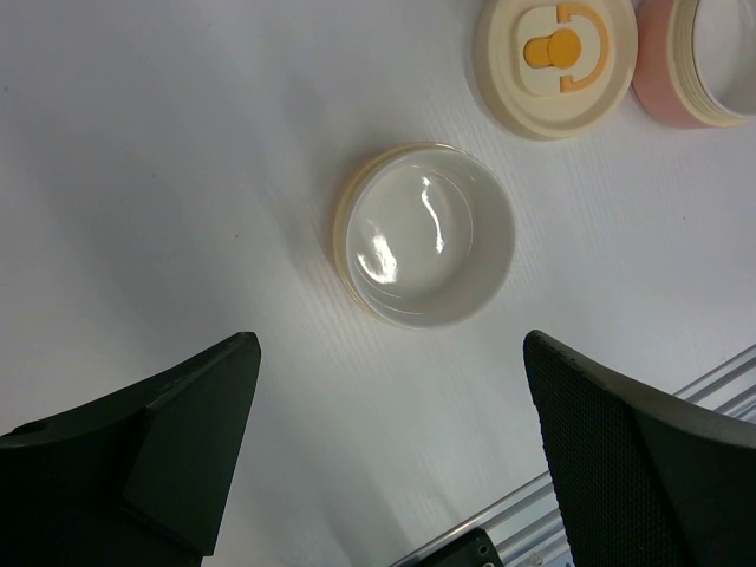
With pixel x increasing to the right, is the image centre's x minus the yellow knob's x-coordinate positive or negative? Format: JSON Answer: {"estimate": "negative"}
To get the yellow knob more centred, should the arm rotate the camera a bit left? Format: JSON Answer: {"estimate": "no"}
